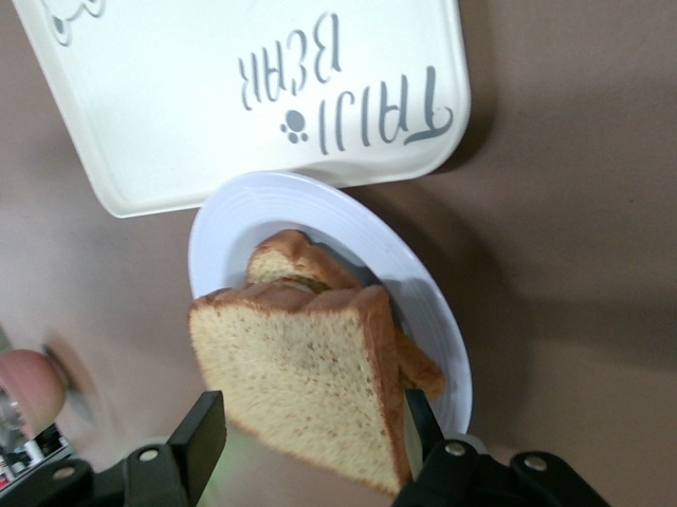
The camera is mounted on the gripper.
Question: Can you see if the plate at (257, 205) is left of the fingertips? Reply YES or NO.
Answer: YES

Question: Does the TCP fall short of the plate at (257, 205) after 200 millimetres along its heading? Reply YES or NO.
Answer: NO

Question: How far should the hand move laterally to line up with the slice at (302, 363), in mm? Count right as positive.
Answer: -9

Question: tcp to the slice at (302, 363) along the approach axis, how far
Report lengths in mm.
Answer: 47

